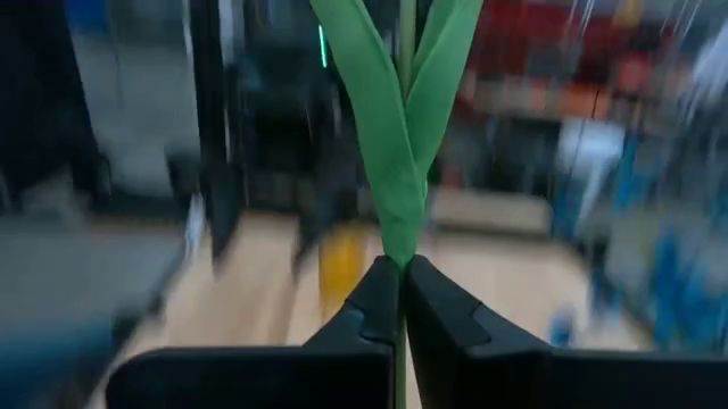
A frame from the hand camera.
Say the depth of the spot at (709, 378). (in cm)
3.5
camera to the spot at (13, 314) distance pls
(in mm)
1393
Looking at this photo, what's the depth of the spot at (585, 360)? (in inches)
1.4
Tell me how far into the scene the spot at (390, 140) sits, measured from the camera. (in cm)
10.0
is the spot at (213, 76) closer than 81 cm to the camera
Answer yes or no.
Yes.
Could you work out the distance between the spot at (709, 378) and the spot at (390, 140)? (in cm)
7.8
